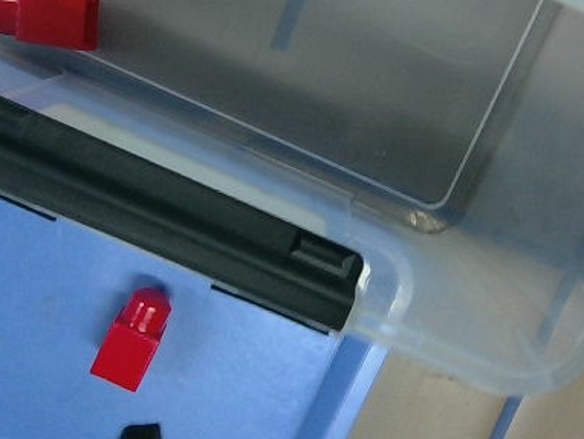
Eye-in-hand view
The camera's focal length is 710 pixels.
Could you check if the surface at (86, 277) is closer to the camera than 30 centimeters? Answer yes or no.
no
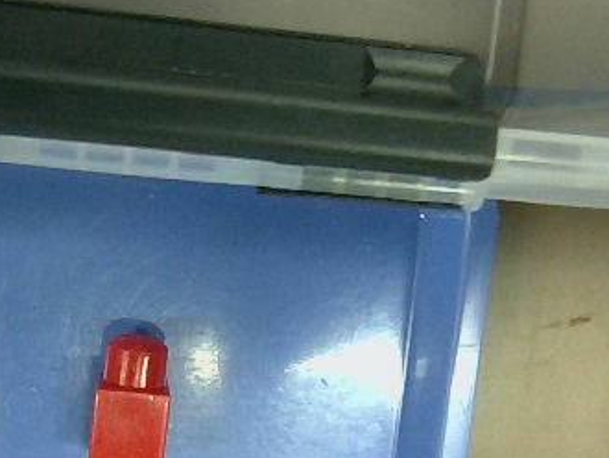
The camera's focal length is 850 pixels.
Could you check if the surface at (436, 113) is closer to the camera than 50 centimeters? Answer yes or no.
yes
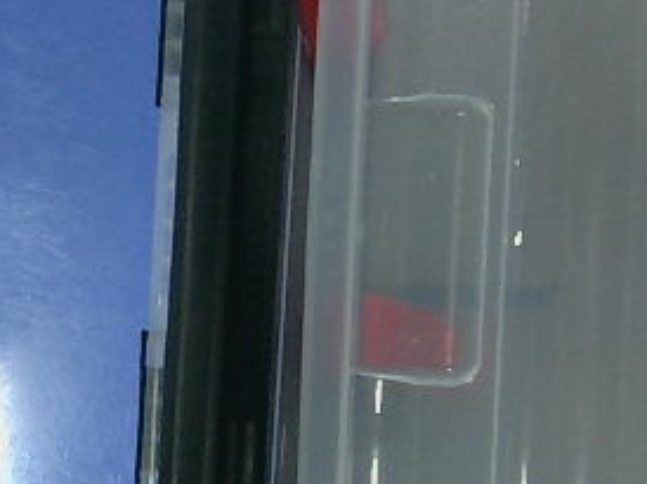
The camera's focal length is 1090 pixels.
Could you check if the surface at (22, 206) is closer to the camera than 40 centimeters? Answer yes or no.
no
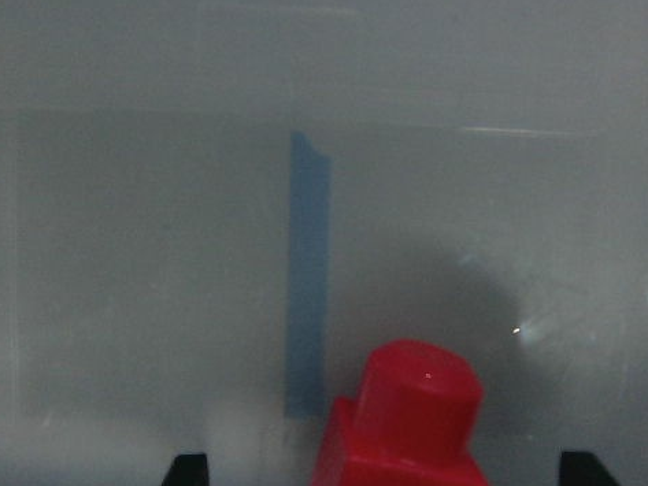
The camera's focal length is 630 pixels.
Could you check if the surface at (19, 199) is closer to the camera than 7 centimeters? Answer yes or no.
no
